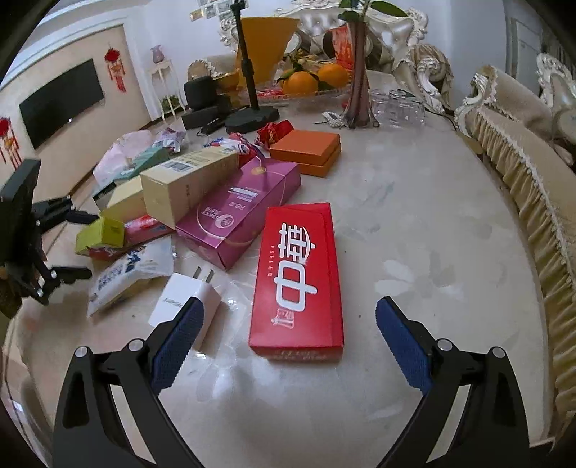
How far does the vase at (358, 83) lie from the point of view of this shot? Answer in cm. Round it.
29 cm
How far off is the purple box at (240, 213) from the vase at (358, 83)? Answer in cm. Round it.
31 cm
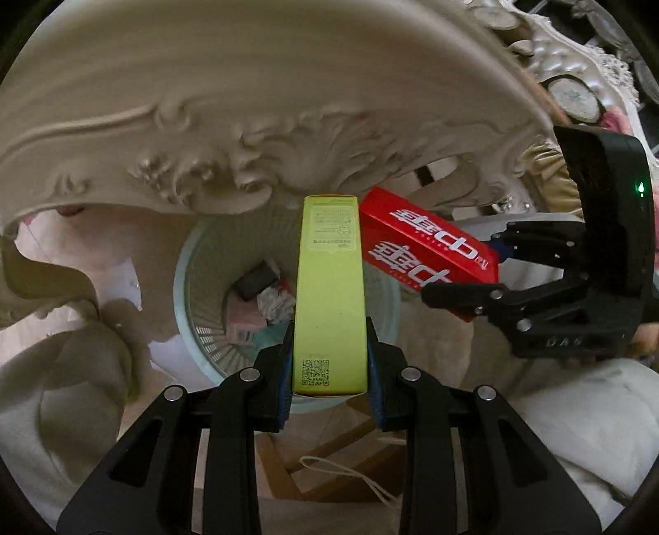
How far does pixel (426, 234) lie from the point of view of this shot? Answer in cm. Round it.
14 cm
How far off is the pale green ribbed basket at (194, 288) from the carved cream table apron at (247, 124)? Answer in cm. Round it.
18 cm
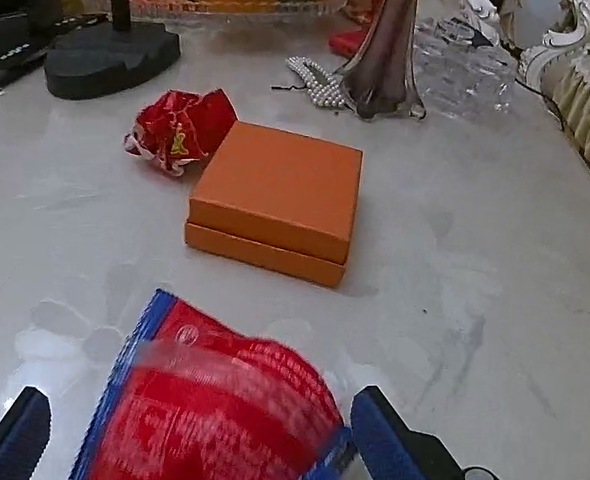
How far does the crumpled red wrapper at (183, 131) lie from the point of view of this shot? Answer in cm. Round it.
20 cm
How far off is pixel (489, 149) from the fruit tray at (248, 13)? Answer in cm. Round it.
22 cm
